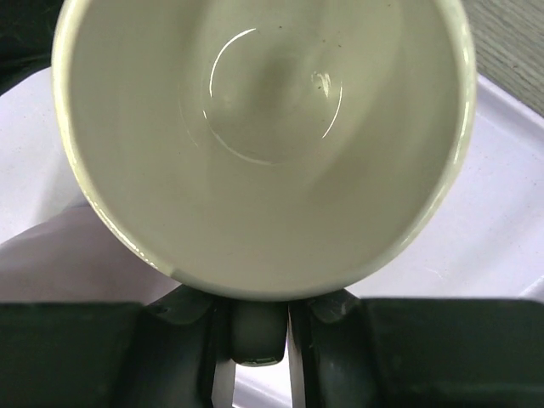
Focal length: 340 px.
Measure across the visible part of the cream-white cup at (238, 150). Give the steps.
True size ≈ 8.2 cm
Endpoints: (65, 150), (466, 150)
Size in the image = 466 - 65 = 401 px
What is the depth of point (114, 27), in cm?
7.2
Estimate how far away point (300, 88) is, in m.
0.129
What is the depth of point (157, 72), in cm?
9.7
